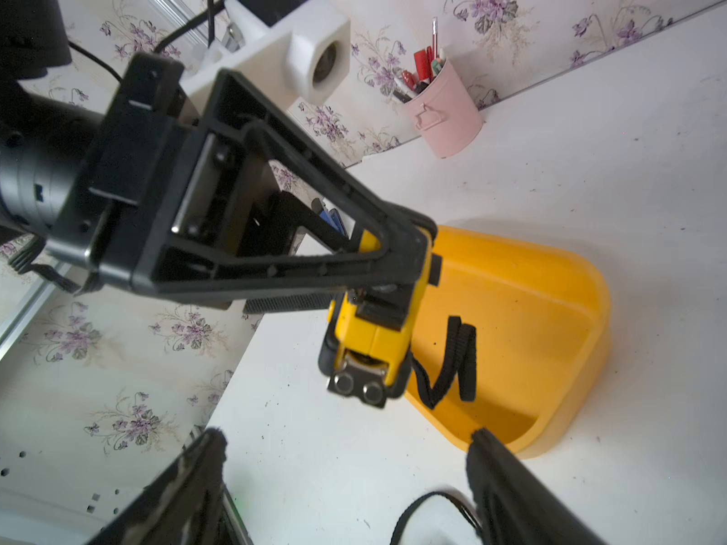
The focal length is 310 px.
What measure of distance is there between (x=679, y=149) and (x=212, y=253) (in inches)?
15.96

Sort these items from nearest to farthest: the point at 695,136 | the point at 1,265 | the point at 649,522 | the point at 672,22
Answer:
1. the point at 649,522
2. the point at 695,136
3. the point at 672,22
4. the point at 1,265

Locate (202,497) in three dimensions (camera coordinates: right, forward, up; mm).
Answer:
(-44, 80, -57)

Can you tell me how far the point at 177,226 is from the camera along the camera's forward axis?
8.9cm

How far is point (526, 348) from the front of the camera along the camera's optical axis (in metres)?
0.295

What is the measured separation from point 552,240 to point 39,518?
933 millimetres

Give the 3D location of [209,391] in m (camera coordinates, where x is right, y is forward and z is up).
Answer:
(-0.371, 0.706, -0.267)

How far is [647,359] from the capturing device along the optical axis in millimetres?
240

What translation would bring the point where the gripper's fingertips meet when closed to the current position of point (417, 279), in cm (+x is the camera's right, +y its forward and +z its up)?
(2.6, 1.5, 4.8)

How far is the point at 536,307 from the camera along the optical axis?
308mm

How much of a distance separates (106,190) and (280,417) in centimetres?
47.2

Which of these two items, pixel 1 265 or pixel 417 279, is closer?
pixel 417 279

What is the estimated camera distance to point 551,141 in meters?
0.407

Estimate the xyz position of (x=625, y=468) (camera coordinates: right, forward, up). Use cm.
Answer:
(17.3, 21.9, -12.2)

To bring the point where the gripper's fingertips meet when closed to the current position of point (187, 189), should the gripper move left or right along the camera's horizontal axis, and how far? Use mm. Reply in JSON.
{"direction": "left", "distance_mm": 47}

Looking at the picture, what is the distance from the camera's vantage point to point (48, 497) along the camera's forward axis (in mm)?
525

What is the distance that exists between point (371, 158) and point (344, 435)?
1.931 ft

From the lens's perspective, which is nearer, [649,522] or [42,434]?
[649,522]

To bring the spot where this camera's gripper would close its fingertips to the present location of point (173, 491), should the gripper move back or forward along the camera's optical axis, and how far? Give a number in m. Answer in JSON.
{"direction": "back", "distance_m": 0.029}

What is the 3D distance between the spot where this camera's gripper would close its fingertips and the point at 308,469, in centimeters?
36.2

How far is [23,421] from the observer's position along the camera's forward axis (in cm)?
50.4

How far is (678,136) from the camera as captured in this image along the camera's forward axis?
308 millimetres

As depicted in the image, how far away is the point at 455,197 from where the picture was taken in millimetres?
476

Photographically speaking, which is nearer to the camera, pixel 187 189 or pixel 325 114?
pixel 187 189

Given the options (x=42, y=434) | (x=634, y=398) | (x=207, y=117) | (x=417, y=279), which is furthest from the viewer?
(x=42, y=434)

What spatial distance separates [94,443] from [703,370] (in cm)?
87.6

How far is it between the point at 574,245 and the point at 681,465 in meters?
0.177
